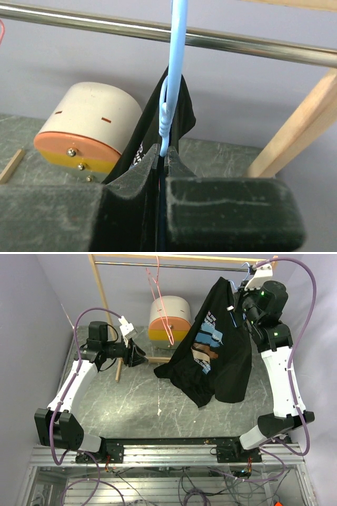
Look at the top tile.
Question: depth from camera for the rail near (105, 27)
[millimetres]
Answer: 131 mm.

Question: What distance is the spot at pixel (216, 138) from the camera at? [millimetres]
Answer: Approximately 724 mm.

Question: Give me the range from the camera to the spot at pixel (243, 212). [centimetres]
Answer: Around 3.1 cm.

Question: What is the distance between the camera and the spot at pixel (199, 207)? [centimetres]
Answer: Looks like 3.2 cm.

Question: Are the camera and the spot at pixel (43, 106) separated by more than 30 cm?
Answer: yes

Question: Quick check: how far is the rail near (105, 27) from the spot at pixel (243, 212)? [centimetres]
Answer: ~13.6 cm

